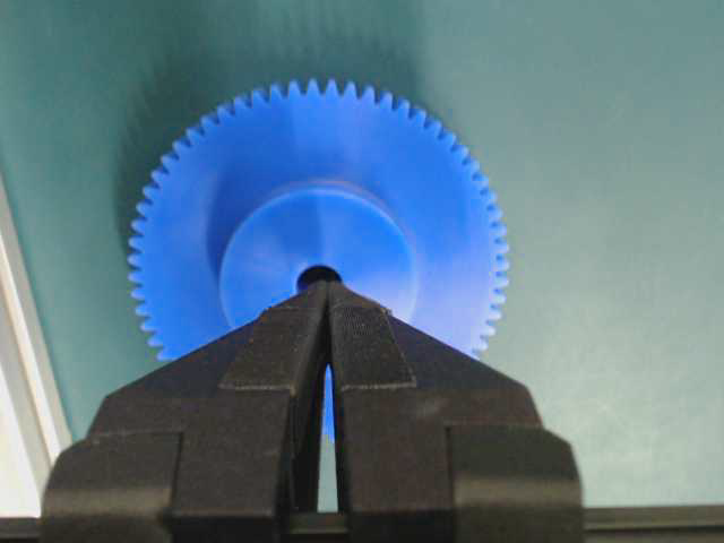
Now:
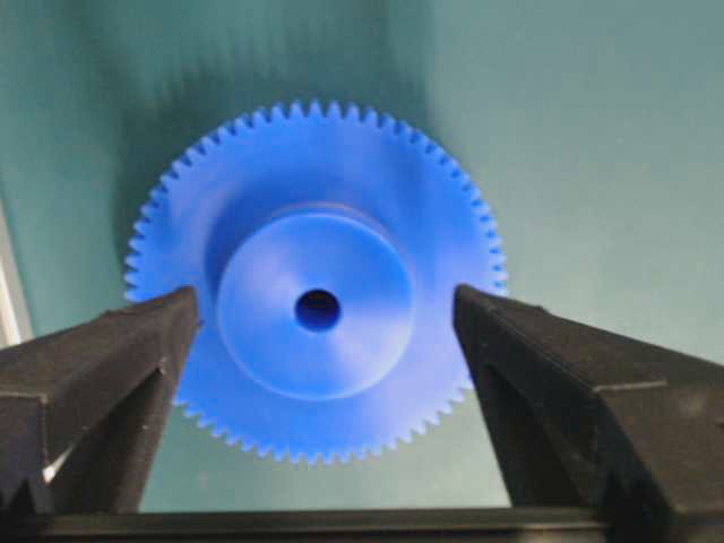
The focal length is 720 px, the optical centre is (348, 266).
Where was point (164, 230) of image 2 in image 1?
[166, 211]
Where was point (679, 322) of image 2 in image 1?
[682, 294]
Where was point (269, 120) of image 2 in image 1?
[267, 99]
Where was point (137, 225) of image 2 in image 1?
[139, 207]
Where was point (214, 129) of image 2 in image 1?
[213, 110]
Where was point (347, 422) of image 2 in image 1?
hidden
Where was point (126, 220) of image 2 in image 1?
[128, 201]
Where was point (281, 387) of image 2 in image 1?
hidden
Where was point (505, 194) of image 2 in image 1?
[504, 168]
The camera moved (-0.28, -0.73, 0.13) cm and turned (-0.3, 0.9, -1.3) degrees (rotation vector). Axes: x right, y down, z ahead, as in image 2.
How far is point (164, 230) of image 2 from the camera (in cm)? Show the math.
In image 1: (166, 211)
Lens distortion: small
With the camera's turn undone = (166, 211) rotated by (0.3, -0.9, 1.3) degrees = (155, 203)
Parallax in y = 203 - 230 = -27 px
Pixels from centre = 203 - 266 = -63 px
Depth = (focal length * move down - pixels from centre * move ahead) / parallax = (720 * (-0.73) - (-63) * 0.13) / (-27) = (-525.6 - (-8.19)) / (-27) = -517.41 / (-27) = 19.2 cm
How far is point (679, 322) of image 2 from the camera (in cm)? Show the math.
In image 1: (682, 294)
Lens distortion: small
With the camera's turn undone = (682, 294) rotated by (0.3, -0.9, 1.3) degrees = (668, 297)
Parallax in y = 297 - 322 = -25 px
Pixels from centre = 297 - 266 = 31 px
Depth = (focal length * move down - pixels from centre * move ahead) / parallax = (720 * (-0.73) - 31 * 0.13) / (-25) = (-525.6 - 4.03) / (-25) = -529.63 / (-25) = 21.2 cm
